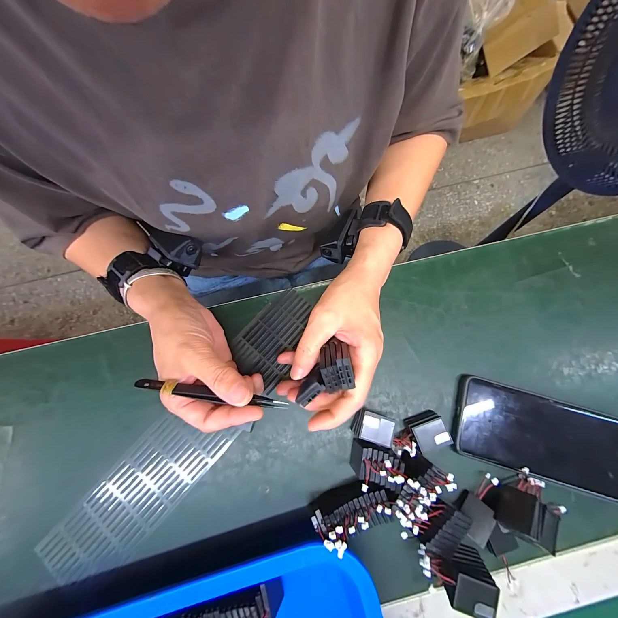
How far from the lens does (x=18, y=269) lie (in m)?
1.060

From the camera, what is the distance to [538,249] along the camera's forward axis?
0.305 meters

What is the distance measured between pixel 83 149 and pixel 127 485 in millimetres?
293

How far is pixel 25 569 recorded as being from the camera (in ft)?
0.768

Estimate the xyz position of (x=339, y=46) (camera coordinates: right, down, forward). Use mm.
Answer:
(21, -180, 180)

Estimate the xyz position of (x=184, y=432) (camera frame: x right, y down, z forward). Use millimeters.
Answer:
(-125, 124, 262)

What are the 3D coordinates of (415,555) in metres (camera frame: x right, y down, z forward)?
(0.097, 0.224, 0.238)

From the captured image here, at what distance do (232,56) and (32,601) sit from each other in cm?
45.8

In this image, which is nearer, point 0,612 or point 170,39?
point 170,39

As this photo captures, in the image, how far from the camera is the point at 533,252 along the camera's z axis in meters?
0.307

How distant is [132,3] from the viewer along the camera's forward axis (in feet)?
0.260

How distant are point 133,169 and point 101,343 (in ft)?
0.597

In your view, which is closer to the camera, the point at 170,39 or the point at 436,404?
the point at 170,39

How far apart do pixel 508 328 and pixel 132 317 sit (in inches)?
45.76

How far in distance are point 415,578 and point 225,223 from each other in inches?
15.07

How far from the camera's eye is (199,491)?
0.247 m

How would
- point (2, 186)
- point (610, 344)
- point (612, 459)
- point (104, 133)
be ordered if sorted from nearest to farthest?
point (104, 133) < point (2, 186) < point (612, 459) < point (610, 344)

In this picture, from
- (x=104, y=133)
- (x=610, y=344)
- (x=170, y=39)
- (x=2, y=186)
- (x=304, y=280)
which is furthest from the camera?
(x=304, y=280)

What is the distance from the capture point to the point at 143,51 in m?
0.148

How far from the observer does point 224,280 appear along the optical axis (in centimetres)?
45.9

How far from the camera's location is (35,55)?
145 mm

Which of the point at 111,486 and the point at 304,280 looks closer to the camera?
the point at 111,486

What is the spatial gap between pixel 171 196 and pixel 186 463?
0.253 m
